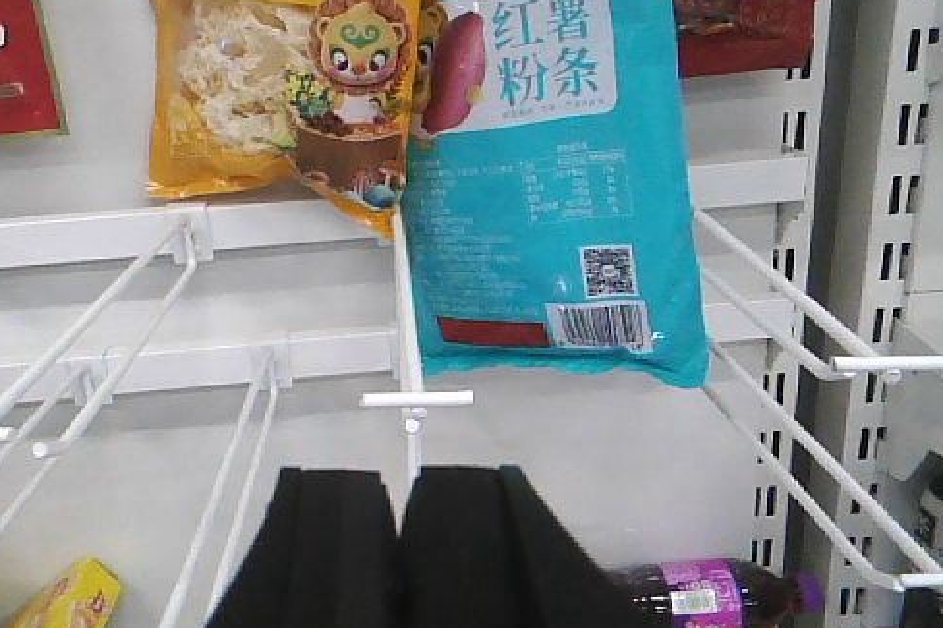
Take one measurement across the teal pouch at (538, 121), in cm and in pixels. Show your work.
True size ≈ 14.7 cm
Edges: (414, 134), (682, 107)
Apparent size = √((682 - 414)² + (134 - 107)²) = 269 px
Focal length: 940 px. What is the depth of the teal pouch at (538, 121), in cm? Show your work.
Distance = focal length · true size / apparent size = 940 · 14.7 / 269 = 51.4 cm
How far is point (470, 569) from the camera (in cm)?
9.8
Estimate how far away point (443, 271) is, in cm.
57.6
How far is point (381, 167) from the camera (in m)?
0.542
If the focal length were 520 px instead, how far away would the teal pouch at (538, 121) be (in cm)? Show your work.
Distance = focal length · true size / apparent size = 520 · 14.7 / 269 = 28.4 cm
